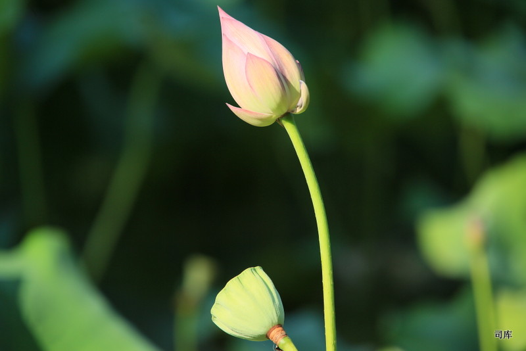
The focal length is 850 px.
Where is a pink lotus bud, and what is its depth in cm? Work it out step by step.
Pixel: (260, 75)
Edges: (217, 6), (285, 113)
Apparent size = sqrt((285 - 217)^2 + (113 - 6)^2) = 127 px
True size ≈ 10.1 cm
Depth = focal length * true size / apparent size = 850 * 10.1 / 127 = 67.6 cm
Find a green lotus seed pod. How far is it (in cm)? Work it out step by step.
Pixel: (248, 305)
Edges: (228, 333), (269, 278)
Apparent size = sqrt((269 - 228)^2 + (333 - 278)^2) = 69 px
True size ≈ 5.4 cm
Depth = focal length * true size / apparent size = 850 * 5.4 / 69 = 66.5 cm
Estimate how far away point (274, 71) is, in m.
0.680
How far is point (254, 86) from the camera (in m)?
0.679
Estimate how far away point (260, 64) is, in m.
0.678
